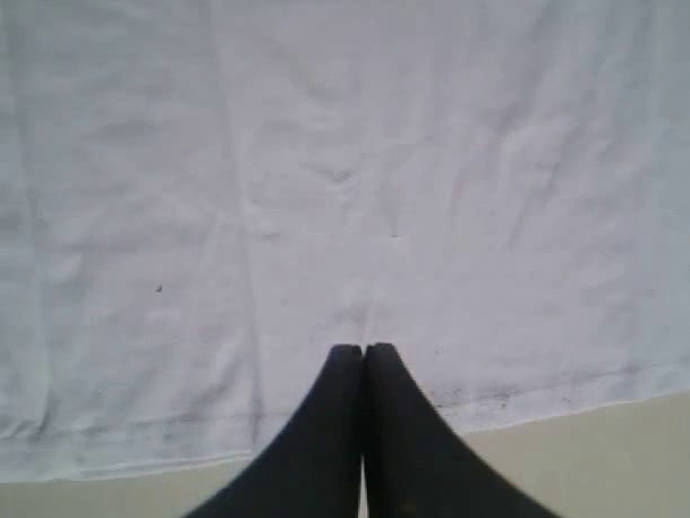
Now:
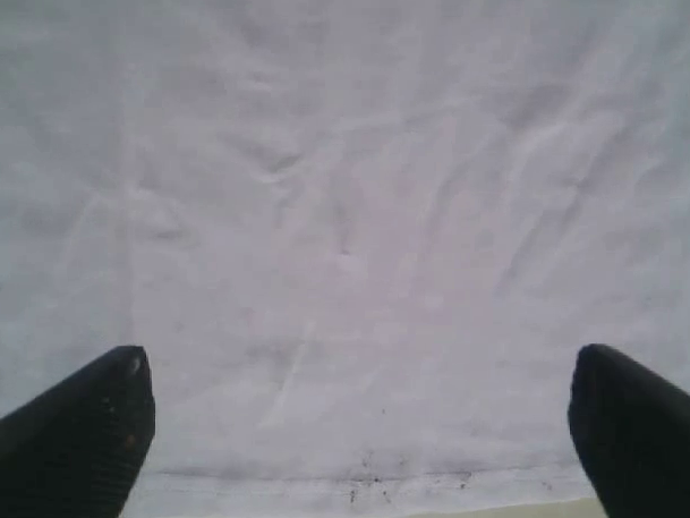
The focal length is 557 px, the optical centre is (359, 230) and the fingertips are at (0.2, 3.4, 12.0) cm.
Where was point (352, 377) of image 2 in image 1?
[411, 328]
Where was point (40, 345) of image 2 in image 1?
[193, 324]
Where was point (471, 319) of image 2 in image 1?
[488, 275]
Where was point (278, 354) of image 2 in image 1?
[356, 315]
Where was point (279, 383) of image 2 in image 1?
[360, 337]
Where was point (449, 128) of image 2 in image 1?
[454, 140]
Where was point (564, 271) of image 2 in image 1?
[549, 233]
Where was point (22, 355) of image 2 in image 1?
[181, 333]
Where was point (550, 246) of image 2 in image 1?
[537, 216]
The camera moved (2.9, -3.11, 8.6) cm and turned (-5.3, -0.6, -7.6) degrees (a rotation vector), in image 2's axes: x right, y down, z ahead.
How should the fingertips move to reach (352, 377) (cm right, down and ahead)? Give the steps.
Match in image 1: (411, 328)
Lens distortion: small
Without the rotation = (411, 328) rotated by (5.3, 0.6, 7.6) degrees = (406, 282)
Parallax in y = 282 - 377 = -95 px
Pixels from centre = 282 - 230 = 52 px
Depth = (focal length × move down - pixels from centre × move ahead) / parallax = (557 × (-3.11) - 52 × 8.6) / (-95) = (-1732.27 - 447.2) / (-95) = -2179.47 / (-95) = 22.9 cm
Right of the camera = (x - centre x) × depth / focal length = (352 - 359) × 22.9 / 557 = -0.3 cm
Down from the camera = (y - centre y) × depth / focal length = (377 - 230) × 22.9 / 557 = 6.0 cm
From the fingertips = (right, down, depth) - fingertips = (-0.3, 6.0, 22.9) - (0.2, 3.4, 12.0) = (-0.5, 2.6, 10.9) cm
If I closed now, would that point be between the fingertips? no
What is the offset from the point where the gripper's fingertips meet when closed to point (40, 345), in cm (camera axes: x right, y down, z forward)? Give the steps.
Match in image 1: (193, 324)
Lens distortion: small
Without the rotation = (193, 324) rotated by (5.3, 0.6, 7.6) degrees = (193, 250)
Parallax in x = 193 - 40 = 153 px
Pixels from centre = 193 - 359 = -166 px
Depth = (focal length × move right - pixels from centre × move ahead) / parallax = (557 × 2.9 - (-166) × 8.6) / 153 = (1615.3 - (-1427.6)) / 153 = 3042.9 / 153 = 19.9 cm
Right of the camera = (x - centre x) × depth / focal length = (40 - 359) × 19.9 / 557 = -11.4 cm
Down from the camera = (y - centre y) × depth / focal length = (345 - 230) × 19.9 / 557 = 4.1 cm
From the fingertips = (right, down, depth) - fingertips = (-11.4, 4.1, 19.9) - (0.2, 3.4, 12.0) = (-11.6, 0.7, 7.9) cm
If I closed now, would that point be between the fingertips? no
